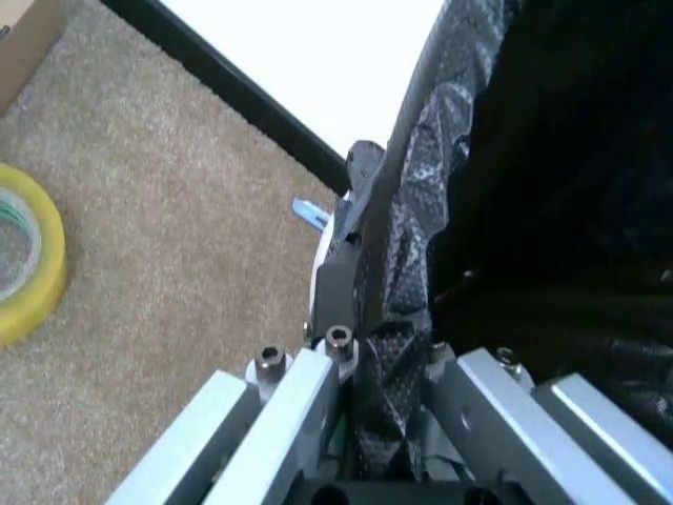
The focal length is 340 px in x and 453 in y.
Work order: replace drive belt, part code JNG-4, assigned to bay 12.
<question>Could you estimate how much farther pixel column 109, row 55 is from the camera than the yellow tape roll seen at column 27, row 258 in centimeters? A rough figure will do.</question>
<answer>approx. 10 centimeters</answer>
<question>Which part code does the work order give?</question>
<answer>JNG-4</answer>
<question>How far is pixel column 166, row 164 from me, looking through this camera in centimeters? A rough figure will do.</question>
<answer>approx. 43 centimeters</answer>
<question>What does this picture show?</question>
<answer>A robot gripper is holding the edge of a shiny black plastic bag above a beige-brown carpeted floor, with a roll of yellow tape off to the left.</answer>
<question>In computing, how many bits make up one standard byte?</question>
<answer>Eight bits</answer>
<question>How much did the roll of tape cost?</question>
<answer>The photo can't tell us that.</answer>
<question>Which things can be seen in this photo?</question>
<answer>A metal gripper, black plastic, a roll of yellow tape, a white panel with a black edge, part of a brown box and a carpet.</answer>
